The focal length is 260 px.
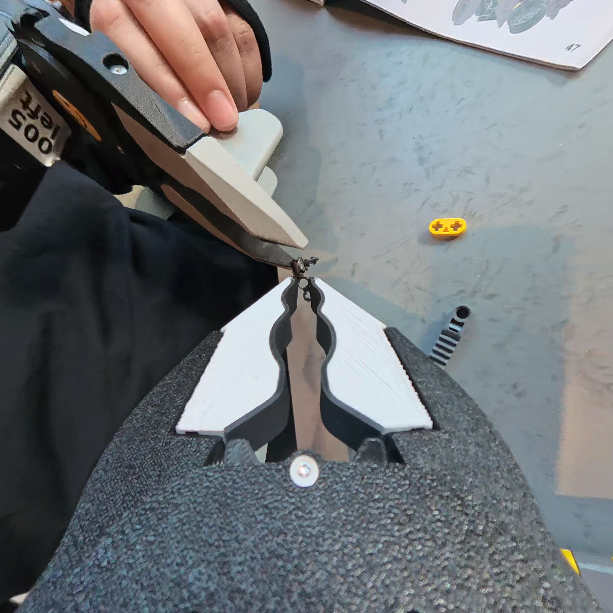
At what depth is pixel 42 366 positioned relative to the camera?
0.561 feet

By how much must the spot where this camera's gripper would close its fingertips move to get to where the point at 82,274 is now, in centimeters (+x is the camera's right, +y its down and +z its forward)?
(-17.5, -1.1, 4.8)

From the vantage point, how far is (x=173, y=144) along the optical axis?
0.11m

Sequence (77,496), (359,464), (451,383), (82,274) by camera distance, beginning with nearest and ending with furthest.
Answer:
1. (359,464)
2. (451,383)
3. (77,496)
4. (82,274)

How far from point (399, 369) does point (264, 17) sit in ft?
1.06

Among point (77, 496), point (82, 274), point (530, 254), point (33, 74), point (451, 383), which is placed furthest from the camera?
point (82, 274)

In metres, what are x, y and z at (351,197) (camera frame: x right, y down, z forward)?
(0.028, -0.068, 0.160)

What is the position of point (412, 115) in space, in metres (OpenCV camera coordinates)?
(0.058, -0.105, 0.142)

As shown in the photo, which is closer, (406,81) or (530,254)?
(530,254)

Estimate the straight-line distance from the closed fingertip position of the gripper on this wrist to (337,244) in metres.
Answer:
0.03

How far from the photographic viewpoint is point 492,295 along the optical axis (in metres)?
0.11

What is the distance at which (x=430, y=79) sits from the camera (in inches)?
5.43

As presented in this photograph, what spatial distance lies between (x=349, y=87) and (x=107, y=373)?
25.8 cm

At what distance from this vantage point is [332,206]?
168 mm

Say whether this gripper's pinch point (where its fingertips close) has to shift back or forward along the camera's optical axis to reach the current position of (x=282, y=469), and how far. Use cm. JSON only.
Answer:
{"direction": "back", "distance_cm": 10.0}

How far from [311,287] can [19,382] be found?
0.638 feet

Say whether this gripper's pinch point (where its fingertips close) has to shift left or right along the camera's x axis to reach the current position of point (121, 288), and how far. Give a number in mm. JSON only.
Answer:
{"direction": "left", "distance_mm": 150}

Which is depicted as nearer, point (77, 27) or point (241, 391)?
point (241, 391)

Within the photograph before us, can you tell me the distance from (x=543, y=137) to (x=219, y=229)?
0.532ft

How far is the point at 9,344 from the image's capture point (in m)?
0.16

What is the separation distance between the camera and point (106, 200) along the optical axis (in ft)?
0.83

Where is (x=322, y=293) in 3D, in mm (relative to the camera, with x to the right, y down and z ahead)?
(7, -6, 120)

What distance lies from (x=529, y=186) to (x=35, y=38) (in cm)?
21.9

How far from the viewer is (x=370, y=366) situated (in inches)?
3.19

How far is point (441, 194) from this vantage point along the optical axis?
0.13 meters

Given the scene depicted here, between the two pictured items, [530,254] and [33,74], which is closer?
[530,254]

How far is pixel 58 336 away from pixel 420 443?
232 mm
